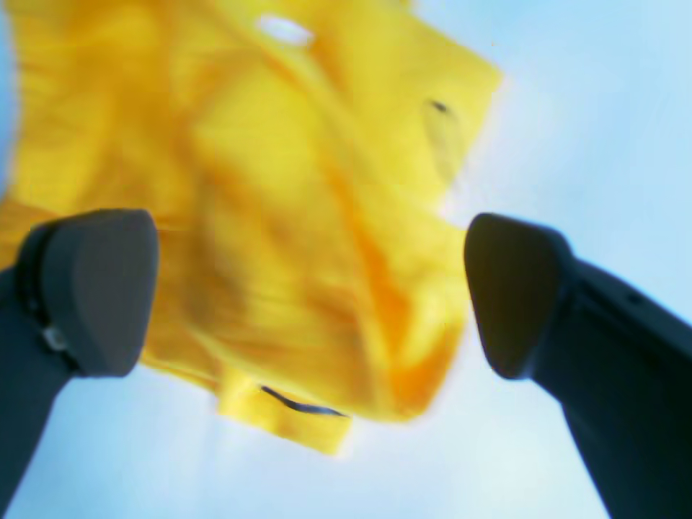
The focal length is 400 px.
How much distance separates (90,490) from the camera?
23.8cm

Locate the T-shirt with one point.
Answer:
[279, 181]

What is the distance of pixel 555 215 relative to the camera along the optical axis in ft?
0.893

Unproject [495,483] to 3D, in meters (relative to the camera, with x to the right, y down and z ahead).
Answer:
(0.093, 0.140, 0.256)

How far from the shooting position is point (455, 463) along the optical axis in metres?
0.255

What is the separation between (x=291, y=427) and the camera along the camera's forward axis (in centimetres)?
24.7

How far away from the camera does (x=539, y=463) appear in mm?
258

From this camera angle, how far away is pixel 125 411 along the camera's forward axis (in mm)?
242

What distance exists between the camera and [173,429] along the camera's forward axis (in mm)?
245

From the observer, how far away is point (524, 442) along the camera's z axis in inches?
10.16
